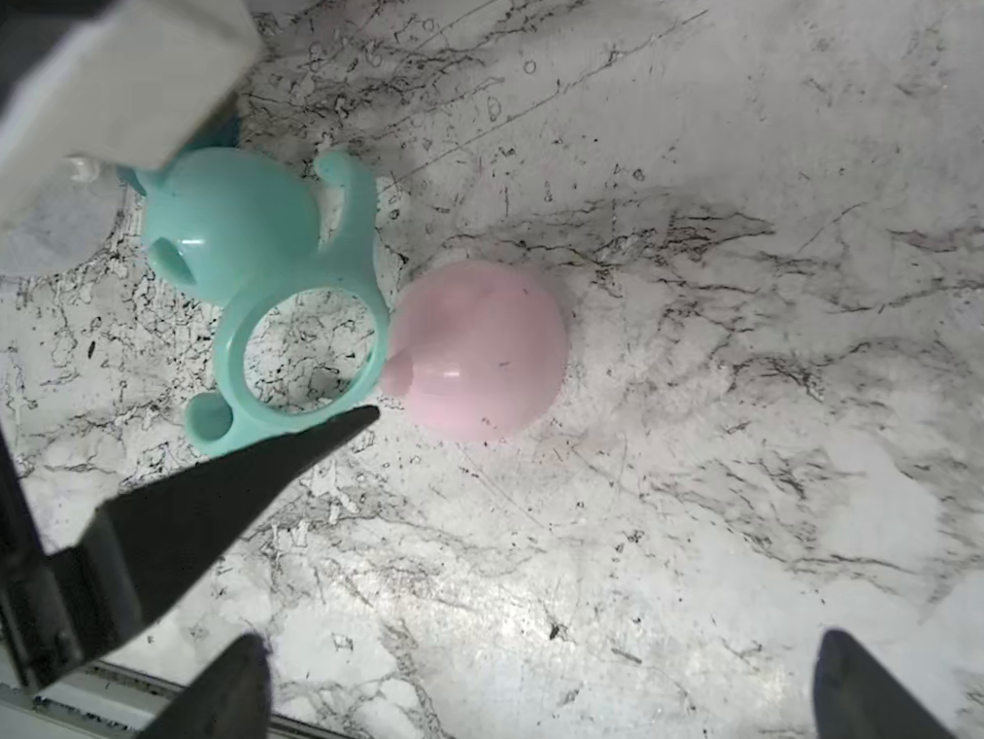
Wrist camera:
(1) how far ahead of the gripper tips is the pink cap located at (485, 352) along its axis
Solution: 5.2 inches
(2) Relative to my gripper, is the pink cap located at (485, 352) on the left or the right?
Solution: left
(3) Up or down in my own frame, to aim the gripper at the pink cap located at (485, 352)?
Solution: down
